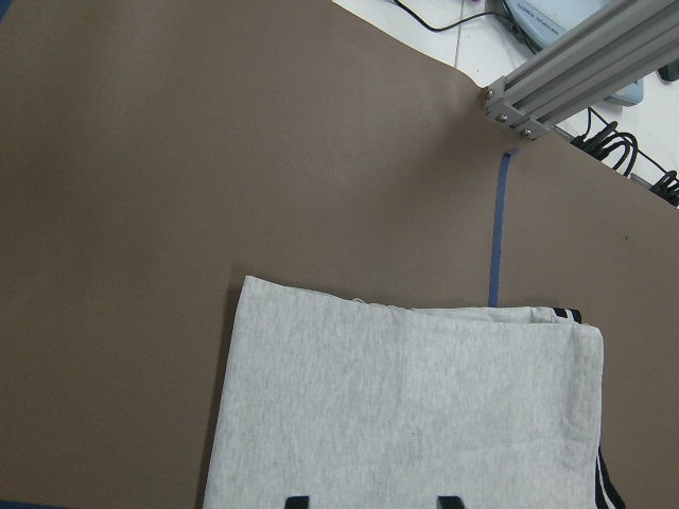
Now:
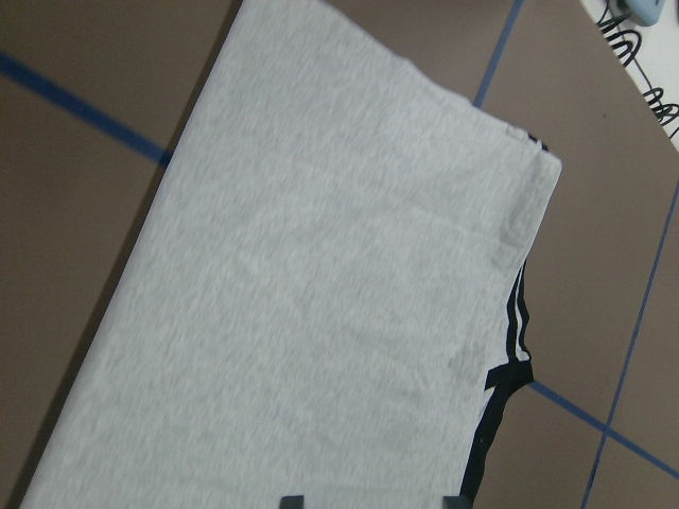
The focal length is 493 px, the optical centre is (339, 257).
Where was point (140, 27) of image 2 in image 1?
[138, 420]
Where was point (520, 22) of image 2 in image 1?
[509, 203]
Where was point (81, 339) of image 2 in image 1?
out of view
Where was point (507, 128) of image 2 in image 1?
[531, 314]
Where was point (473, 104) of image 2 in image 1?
[489, 306]
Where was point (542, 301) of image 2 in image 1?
[632, 477]
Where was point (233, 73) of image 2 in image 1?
[240, 418]
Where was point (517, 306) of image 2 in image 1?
[606, 495]
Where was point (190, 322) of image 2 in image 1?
out of view
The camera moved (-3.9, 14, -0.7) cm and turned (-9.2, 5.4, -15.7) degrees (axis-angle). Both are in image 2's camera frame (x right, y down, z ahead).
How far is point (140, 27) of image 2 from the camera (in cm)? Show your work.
Match in image 1: (138, 420)
Lens distortion: small
Without the rotation = (138, 420) rotated by (9.2, -5.4, 15.7) degrees = (62, 276)
Disparity in y = 276 − 27 = 249 px
Pixels from centre = 276 − 257 = 19 px
Depth = (focal length × move down − pixels from centre × move ahead) / disparity = (493 × 14 − 19 × (-0.7)) / 249 = (6902 − (-13.3)) / 249 = 6915.3 / 249 = 27.8 cm
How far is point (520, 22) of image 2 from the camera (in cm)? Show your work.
Match in image 1: (509, 203)
Lens distortion: small
Without the rotation = (509, 203) rotated by (9.2, -5.4, 15.7) degrees = (481, 167)
Disparity in y = 167 − 22 = 145 px
Pixels from centre = 167 − 257 = -90 px
Depth = (focal length × move down − pixels from centre × move ahead) / disparity = (493 × 14 − (-90) × (-0.7)) / 145 = (6902 − 63) / 145 = 6839 / 145 = 47.2 cm
